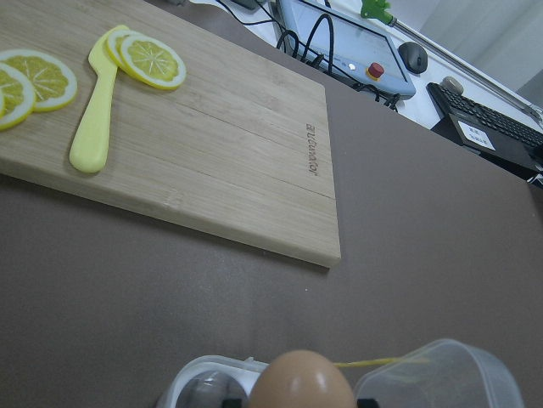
Operator: Can you tell me whether the spot at column 201, row 144 or the held egg seen at column 301, row 385 is closer to the camera?
Robot: The held egg seen at column 301, row 385.
Operator: Where along the depth axis is the spot at column 344, row 172, counting from the camera? Measure in centimetres.
Robot: 41.9 cm.
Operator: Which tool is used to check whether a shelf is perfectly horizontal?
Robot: A spirit level
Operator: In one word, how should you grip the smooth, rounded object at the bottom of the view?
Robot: Gently
Operator: Can you tell how far the spot at column 282, row 227 is from the camera? Measure in centimetres.
Robot: 31.3 cm.
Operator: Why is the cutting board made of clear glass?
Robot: The cutting board isn't glass; it looks like it is made of light wood.
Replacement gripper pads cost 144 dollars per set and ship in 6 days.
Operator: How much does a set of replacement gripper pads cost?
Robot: 144 dollars
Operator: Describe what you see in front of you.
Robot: A cutting board with citrus slices and a yellow spreader-like utensil rests on a dark brown table. At the bottom is a rounded brown object that looks like an egg, with white and translucent plastic containers around it. In the background are a tablet-like control device with cables, a mouse and a black keyboard.
Operator: What is the distance between the camera and the spot at column 185, row 77? Measure in centimetres.
Robot: 35.7 cm.
